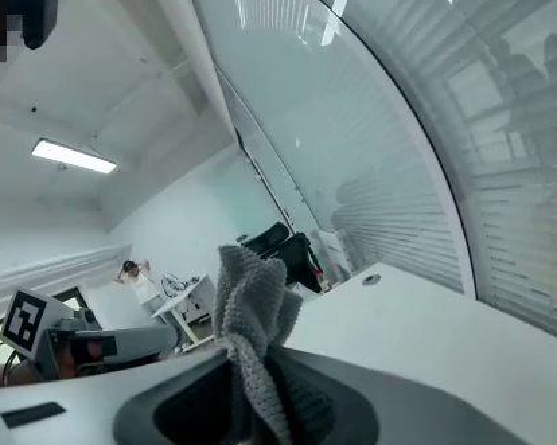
For this image, is the camera closer to point x=124, y=92 or not, when compared with point x=147, y=335? True or false?
=> False
Distance, point x=124, y=92 to point x=117, y=242?
=> Approx. 2.52 m
Compute the depth of point x=117, y=242 in camera coordinates.
=> Approx. 2.99 m
I want to know how far point x=203, y=239 is from the camera.
=> Approx. 3.15 m
whats closer to the camera point x=187, y=131 or point x=238, y=366
=> Point x=238, y=366
How far away does point x=73, y=188 sit from the point where this was shot?
=> Approx. 2.31 m
